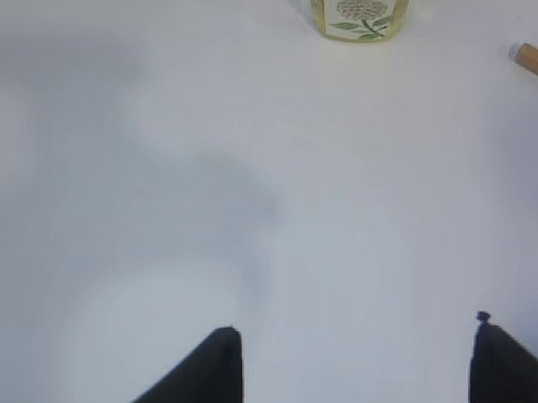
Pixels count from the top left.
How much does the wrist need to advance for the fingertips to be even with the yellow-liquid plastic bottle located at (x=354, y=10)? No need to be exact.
About 0.23 metres.
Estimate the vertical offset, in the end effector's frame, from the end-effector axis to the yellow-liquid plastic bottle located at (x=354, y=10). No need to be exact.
Up: 0.08 metres.
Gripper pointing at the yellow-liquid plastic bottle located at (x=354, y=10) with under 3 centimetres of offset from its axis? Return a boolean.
False
